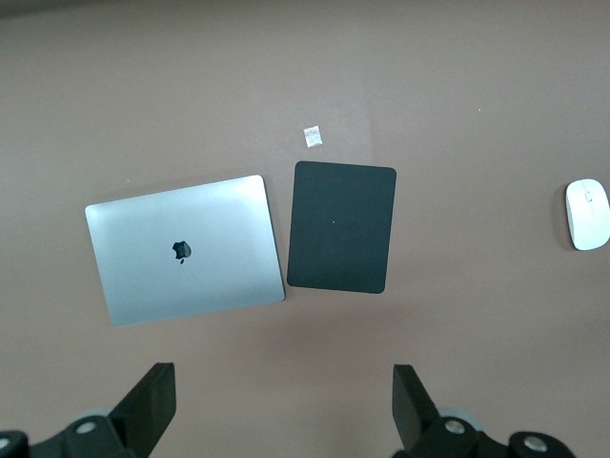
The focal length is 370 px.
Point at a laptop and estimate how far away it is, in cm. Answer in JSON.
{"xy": [185, 252], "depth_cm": 60.0}
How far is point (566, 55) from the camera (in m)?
0.552
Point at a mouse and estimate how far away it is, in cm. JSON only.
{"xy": [587, 207], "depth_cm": 57.4}
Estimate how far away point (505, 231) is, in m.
0.592
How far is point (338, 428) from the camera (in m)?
0.650
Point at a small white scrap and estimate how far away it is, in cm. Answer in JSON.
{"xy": [312, 133], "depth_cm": 58.3}
